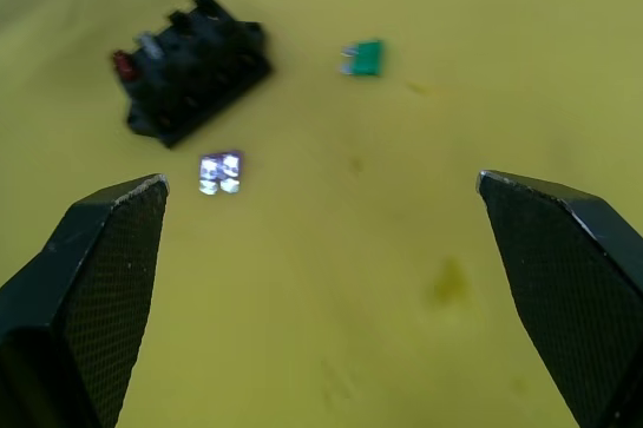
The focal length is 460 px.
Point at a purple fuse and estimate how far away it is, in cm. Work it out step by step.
Pixel: (218, 168)
Edges: (220, 153), (220, 189)
Apparent size = 189 - 153 = 36 px
Actual size ~ 1.6 cm
Distance from the camera = focal length * actual size / apparent size = 460 * 1.6 / 36 = 20.4 cm
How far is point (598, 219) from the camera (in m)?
0.070
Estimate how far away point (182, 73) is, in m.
0.202
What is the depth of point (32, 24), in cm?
31.7
